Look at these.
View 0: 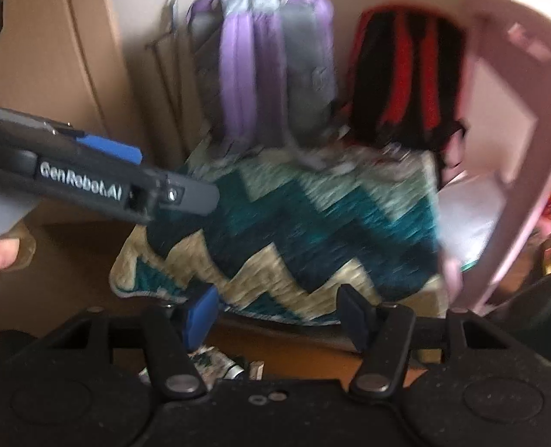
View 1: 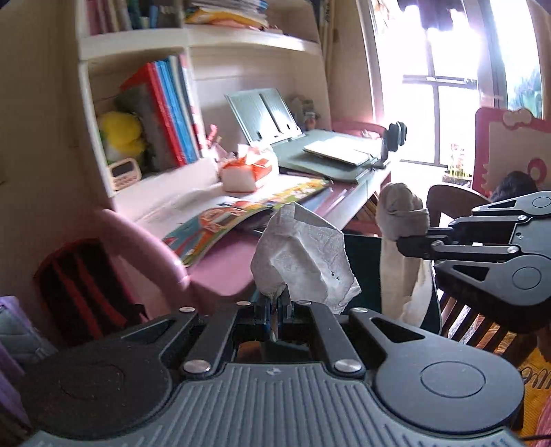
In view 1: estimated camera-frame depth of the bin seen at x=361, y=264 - 40.2 centimetres
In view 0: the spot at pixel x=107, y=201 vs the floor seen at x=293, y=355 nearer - the spot at pixel x=107, y=201
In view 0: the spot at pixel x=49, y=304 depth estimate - 100.5 centimetres
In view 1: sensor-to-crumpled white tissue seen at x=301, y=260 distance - 14.1 centimetres
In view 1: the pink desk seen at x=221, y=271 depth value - 35.6 centimetres
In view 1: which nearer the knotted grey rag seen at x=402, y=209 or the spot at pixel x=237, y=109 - the knotted grey rag seen at x=402, y=209
